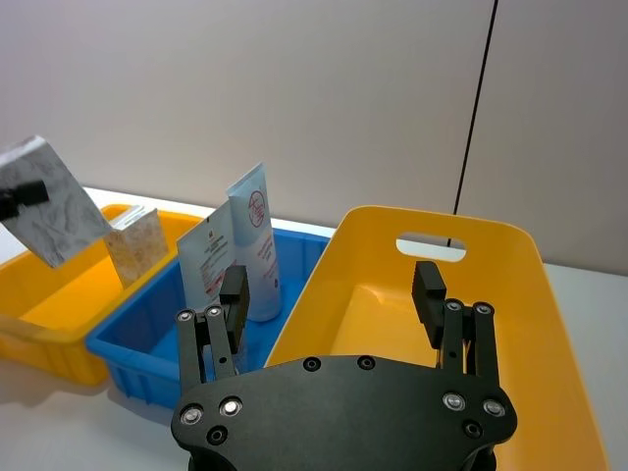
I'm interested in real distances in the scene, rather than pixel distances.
Judging from the image, how far is pixel (486, 287) from pixel (401, 74)? 26.7 cm
Which has the larger distance to the camera, pixel (105, 202) or pixel (101, 412)? pixel (105, 202)
Pixel (433, 329) is how far from pixel (101, 412)? 34.6 cm
In this image, is pixel (401, 74) over 70 cm away from the camera? no
Please compare pixel (433, 329) and pixel (486, 287) and say which is nearer to the camera. pixel (433, 329)
